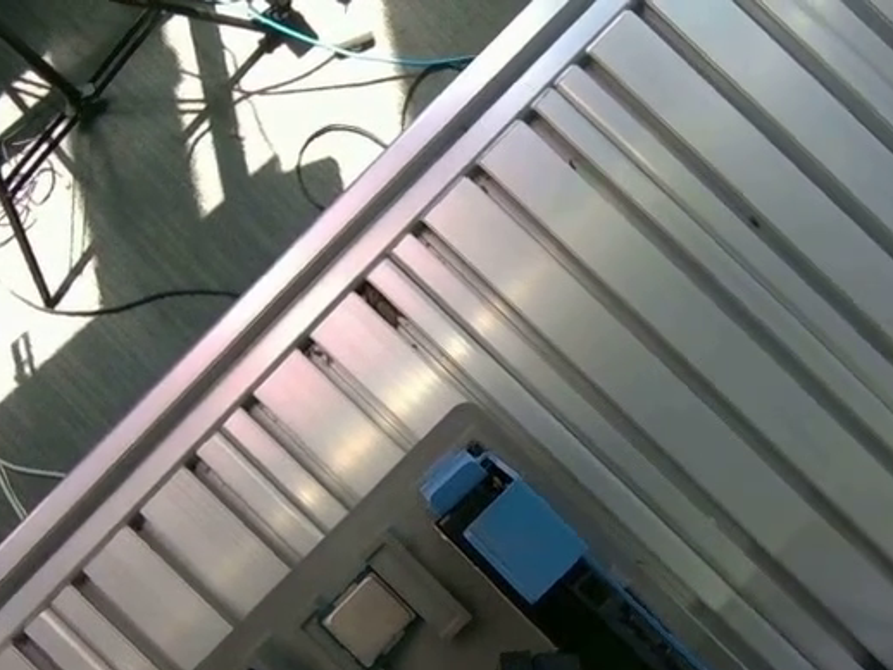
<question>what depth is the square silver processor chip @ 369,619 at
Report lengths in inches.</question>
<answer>12.4 in</answer>
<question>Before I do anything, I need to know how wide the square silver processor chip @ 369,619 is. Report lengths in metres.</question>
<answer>0.032 m</answer>
